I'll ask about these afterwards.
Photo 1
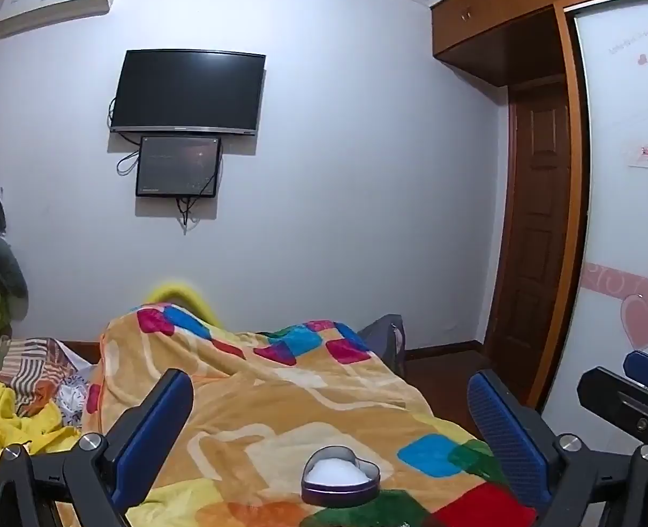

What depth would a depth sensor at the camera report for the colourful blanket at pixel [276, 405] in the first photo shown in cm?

The camera sees the colourful blanket at pixel [276, 405] in the first photo shown at a depth of 52.2cm.

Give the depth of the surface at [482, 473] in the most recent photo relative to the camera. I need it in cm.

In camera coordinates, the surface at [482, 473] in the most recent photo has a depth of 36.6cm.

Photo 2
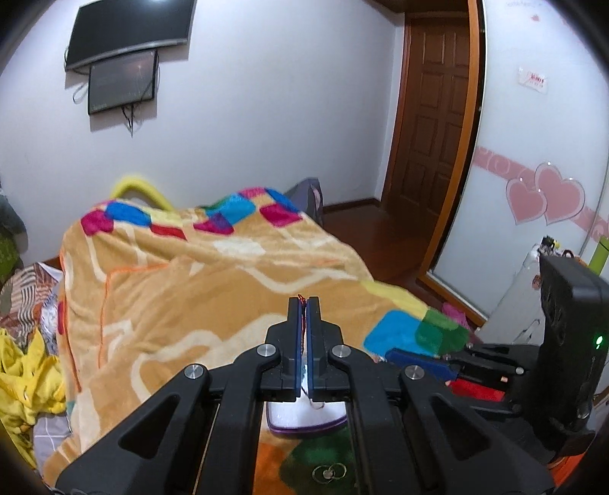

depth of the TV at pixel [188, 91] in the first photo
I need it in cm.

The depth of the TV at pixel [188, 91] in the first photo is 132.0cm.

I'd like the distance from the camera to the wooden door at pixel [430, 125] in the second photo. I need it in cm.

The wooden door at pixel [430, 125] in the second photo sits 152.3cm from the camera.

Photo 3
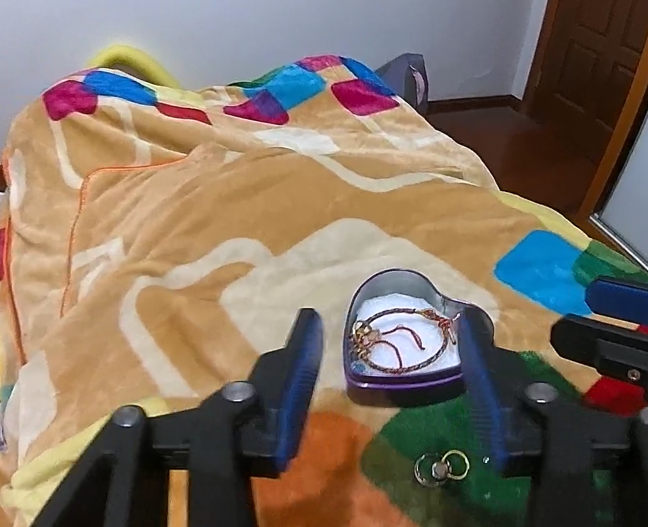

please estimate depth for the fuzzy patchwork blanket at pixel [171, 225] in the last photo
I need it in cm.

Measured from the camera, the fuzzy patchwork blanket at pixel [171, 225] in the last photo is 34.0cm away.

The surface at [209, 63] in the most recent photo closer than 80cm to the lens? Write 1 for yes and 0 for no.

0

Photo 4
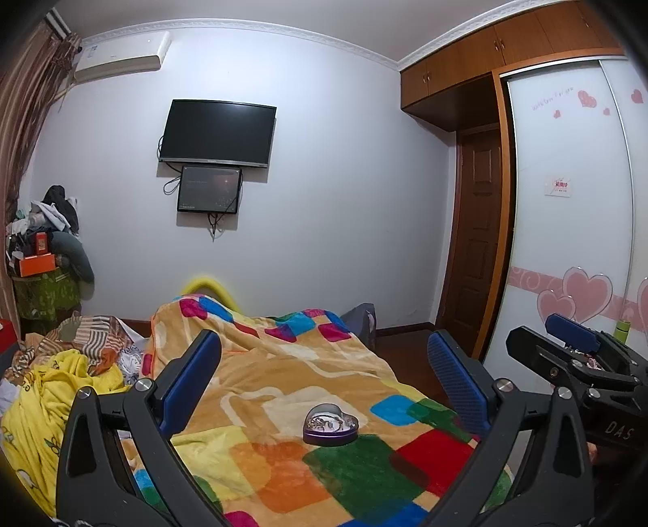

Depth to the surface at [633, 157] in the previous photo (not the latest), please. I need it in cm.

From the lens, the surface at [633, 157] in the previous photo (not the latest) is about 90.4cm away.

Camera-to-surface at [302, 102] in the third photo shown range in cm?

The depth of the surface at [302, 102] in the third photo shown is 70.5cm.

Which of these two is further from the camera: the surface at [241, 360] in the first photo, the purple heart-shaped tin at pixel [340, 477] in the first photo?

Out of the surface at [241, 360] in the first photo and the purple heart-shaped tin at pixel [340, 477] in the first photo, the one further from the camera is the surface at [241, 360] in the first photo.

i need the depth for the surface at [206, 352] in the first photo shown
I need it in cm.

Looking through the camera, the surface at [206, 352] in the first photo shown is about 74.0cm away.

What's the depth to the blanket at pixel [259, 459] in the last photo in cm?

Looking through the camera, the blanket at pixel [259, 459] in the last photo is about 27.4cm away.

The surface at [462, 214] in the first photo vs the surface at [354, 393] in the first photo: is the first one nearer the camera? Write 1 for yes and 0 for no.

0

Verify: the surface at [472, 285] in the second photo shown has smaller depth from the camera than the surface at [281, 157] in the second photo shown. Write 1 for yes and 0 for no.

1

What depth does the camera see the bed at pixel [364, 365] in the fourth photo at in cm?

Looking through the camera, the bed at pixel [364, 365] in the fourth photo is about 79.5cm away.

